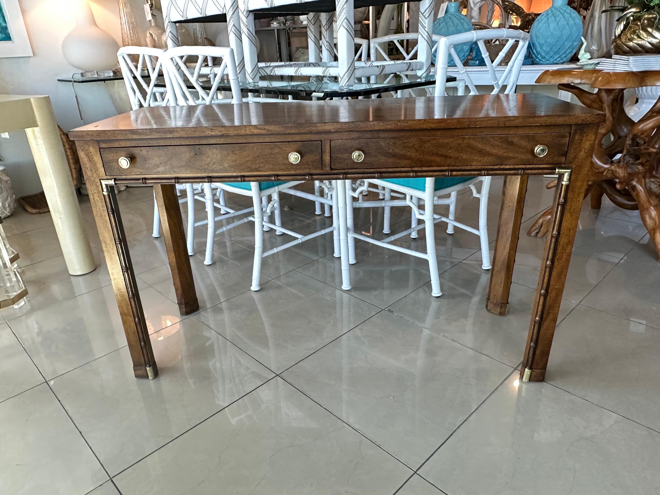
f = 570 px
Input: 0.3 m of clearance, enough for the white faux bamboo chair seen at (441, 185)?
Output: No
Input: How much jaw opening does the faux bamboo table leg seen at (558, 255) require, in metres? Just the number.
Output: 0.06
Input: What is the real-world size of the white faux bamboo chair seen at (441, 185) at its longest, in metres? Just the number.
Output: 0.99
